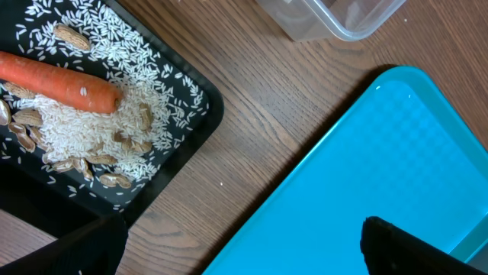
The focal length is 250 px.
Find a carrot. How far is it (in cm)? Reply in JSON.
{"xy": [63, 84], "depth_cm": 19.6}
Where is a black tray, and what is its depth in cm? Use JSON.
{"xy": [36, 201], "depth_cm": 22.2}
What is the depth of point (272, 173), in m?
0.279
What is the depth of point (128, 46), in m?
0.221
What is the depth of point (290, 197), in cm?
28.8
